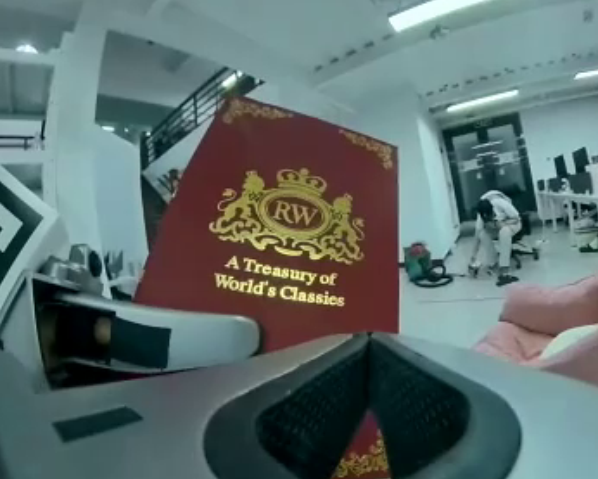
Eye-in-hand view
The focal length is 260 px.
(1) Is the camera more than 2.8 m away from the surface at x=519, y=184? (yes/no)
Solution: Yes
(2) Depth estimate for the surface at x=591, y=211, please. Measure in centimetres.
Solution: 195.8
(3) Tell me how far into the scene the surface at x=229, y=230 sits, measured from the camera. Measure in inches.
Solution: 7.2
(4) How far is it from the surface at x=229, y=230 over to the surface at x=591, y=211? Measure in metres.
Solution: 4.082
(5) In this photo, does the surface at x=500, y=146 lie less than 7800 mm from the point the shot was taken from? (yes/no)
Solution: Yes
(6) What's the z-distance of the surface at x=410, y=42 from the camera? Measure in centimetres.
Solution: 206.2
